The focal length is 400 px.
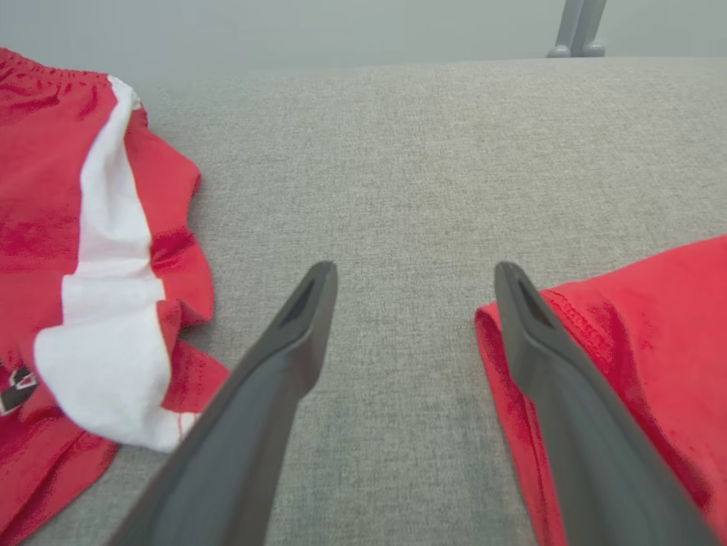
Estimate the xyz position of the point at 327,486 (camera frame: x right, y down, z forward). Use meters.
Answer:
(-0.012, 0.070, 0.135)

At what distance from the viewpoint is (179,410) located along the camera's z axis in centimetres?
14.1

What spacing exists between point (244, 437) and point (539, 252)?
15.0cm

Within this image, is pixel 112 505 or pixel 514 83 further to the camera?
pixel 514 83

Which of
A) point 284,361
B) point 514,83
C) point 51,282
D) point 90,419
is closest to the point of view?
point 284,361

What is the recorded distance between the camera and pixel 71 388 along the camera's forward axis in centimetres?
12.5

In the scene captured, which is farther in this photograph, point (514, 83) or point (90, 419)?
point (514, 83)

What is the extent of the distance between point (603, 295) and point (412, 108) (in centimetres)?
16.8

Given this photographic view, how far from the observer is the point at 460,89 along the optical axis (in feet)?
0.84

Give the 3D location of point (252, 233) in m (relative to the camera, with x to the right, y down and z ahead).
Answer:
(-0.054, -0.019, 0.202)

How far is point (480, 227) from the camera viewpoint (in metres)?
0.19

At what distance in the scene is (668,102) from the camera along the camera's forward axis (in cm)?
22.9

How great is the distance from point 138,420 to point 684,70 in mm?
373

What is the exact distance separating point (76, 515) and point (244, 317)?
0.08 meters

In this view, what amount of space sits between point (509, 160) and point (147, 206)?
7.23 inches

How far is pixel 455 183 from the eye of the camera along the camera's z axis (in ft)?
0.68

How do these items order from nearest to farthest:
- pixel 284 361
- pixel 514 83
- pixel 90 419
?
pixel 284 361
pixel 90 419
pixel 514 83

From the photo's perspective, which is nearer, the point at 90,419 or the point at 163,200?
the point at 90,419

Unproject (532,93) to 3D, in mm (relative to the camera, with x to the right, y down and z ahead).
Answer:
(111, -118, 247)

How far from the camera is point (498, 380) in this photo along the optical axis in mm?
143

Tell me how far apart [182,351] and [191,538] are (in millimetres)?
110

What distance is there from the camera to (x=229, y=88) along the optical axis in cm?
29.0

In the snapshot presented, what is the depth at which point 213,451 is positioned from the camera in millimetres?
65
